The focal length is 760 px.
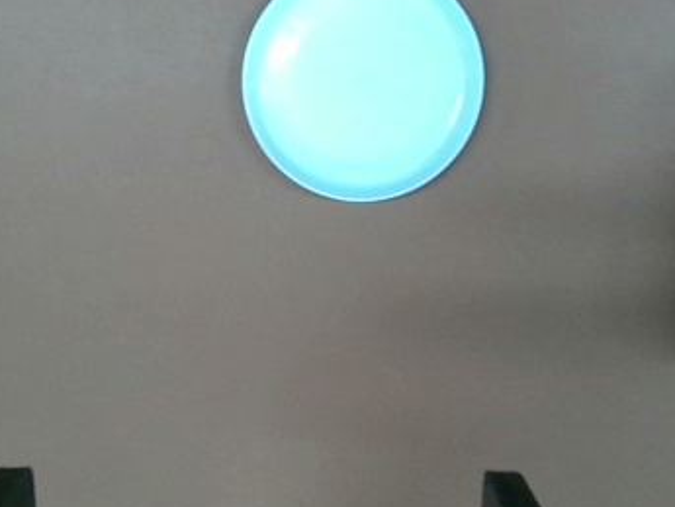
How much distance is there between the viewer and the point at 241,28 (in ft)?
1.952

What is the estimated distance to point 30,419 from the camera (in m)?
0.664

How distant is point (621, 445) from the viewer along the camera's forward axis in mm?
656

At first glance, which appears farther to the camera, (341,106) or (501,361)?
(501,361)

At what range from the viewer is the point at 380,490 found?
66.9 cm

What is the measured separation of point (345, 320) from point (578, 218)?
20.7 cm

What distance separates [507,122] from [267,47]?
0.199 metres

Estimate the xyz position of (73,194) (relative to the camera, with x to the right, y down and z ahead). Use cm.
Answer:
(-22.1, -4.9, 62.4)

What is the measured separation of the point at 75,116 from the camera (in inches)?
24.07

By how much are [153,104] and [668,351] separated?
1.539 ft

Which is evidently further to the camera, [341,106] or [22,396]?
[22,396]

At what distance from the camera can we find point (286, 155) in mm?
604

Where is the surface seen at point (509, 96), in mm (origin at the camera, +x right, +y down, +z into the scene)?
(136, -124, 601)

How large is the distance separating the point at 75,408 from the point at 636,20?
56.4 cm

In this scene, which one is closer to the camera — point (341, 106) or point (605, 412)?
point (341, 106)

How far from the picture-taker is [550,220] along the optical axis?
0.620m

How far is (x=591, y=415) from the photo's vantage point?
65.2 centimetres

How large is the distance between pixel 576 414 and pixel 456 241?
18.0 cm

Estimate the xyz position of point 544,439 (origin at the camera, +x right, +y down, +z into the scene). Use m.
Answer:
(0.176, 0.158, 0.656)

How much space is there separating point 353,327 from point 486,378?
0.120m

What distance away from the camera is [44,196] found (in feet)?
2.050
